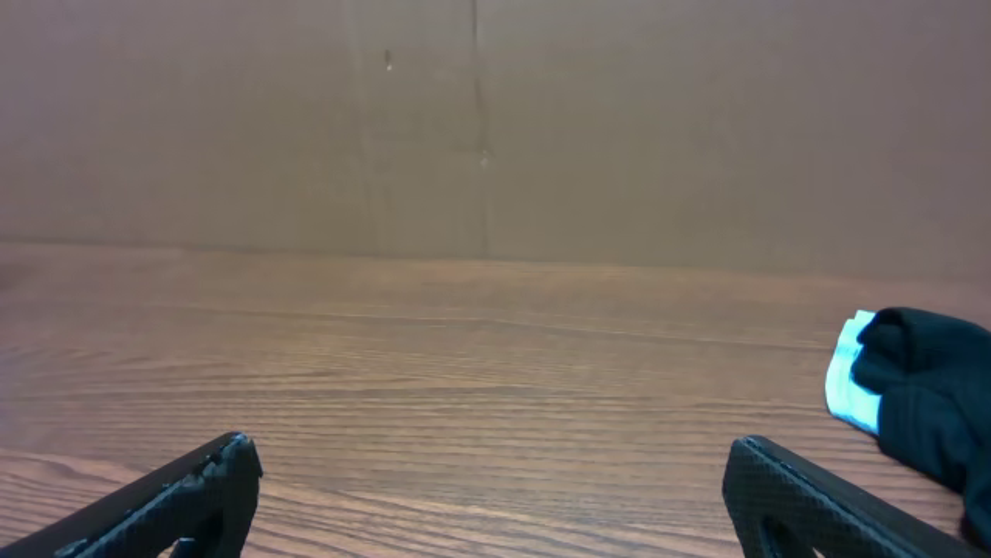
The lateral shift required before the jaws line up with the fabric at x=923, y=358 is 0.33 metres to the right.
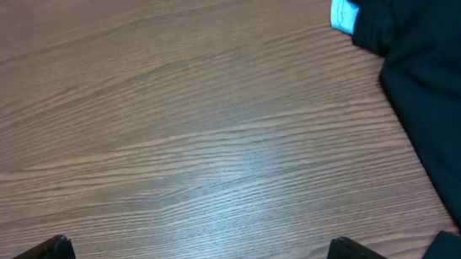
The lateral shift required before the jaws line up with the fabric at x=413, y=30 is 0.24 metres to the right.
